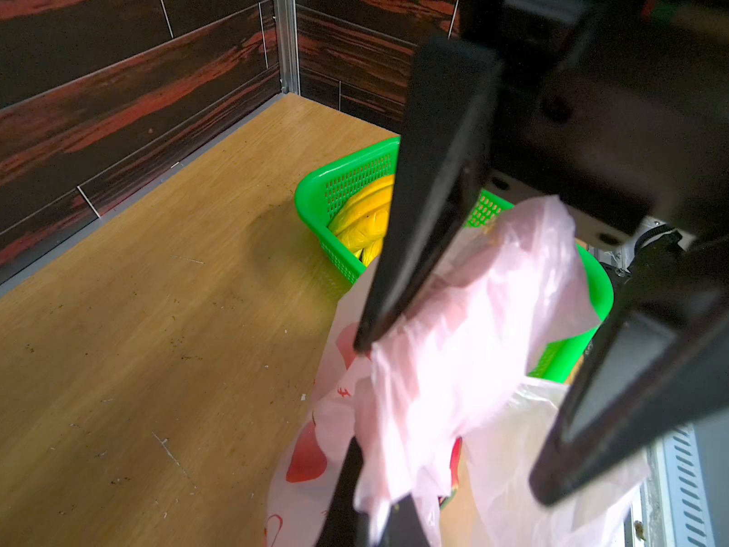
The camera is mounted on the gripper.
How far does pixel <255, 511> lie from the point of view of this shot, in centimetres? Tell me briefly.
Estimated at 28.9 centimetres.

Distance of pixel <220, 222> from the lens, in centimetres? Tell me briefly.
Approximately 48.8 centimetres.

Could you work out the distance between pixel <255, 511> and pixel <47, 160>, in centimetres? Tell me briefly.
47.2 centimetres or so.

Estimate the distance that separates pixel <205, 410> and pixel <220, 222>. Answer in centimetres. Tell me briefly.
Around 26.8 centimetres, point to point.

